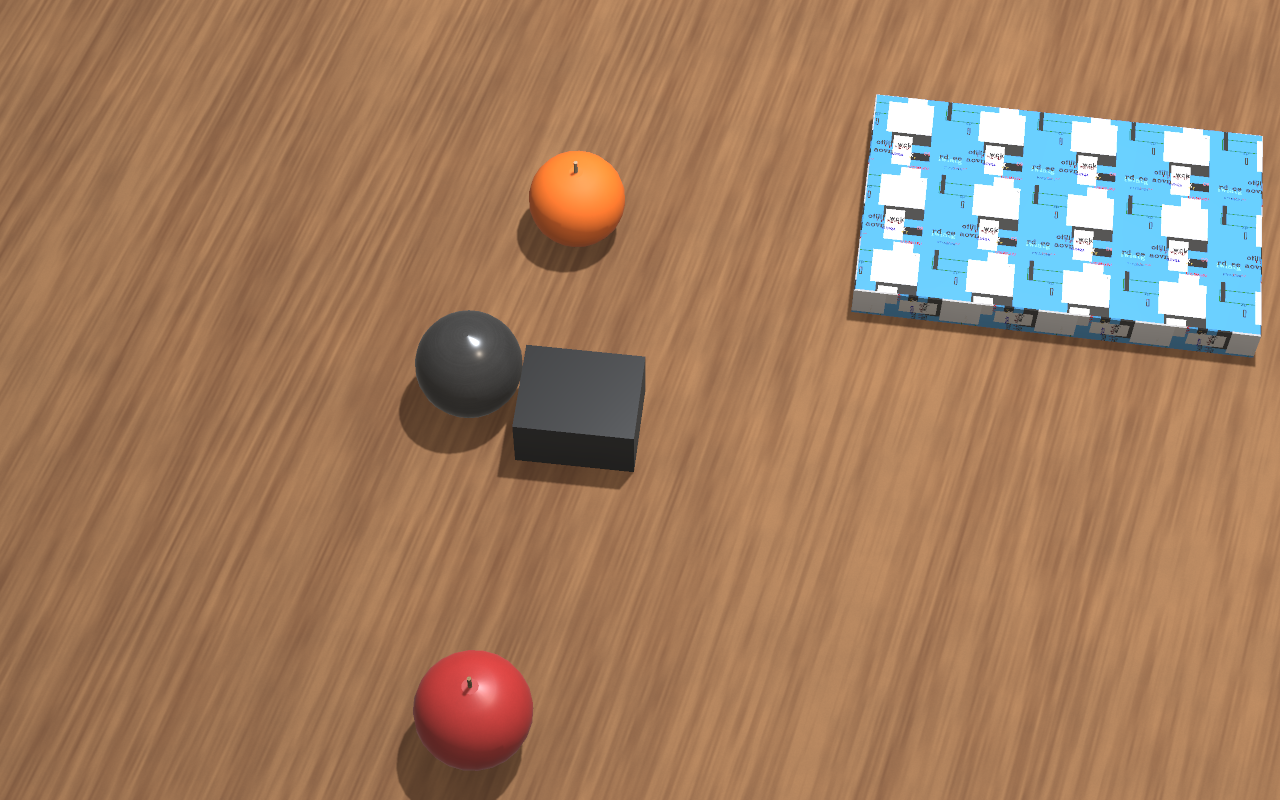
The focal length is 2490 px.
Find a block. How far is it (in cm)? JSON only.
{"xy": [579, 408], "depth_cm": 152.1}
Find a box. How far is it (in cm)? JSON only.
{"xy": [1062, 226], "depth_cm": 161.0}
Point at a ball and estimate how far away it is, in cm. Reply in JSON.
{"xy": [468, 364], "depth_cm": 151.2}
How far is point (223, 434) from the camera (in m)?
1.558
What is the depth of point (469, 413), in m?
1.532
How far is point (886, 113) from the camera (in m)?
1.659
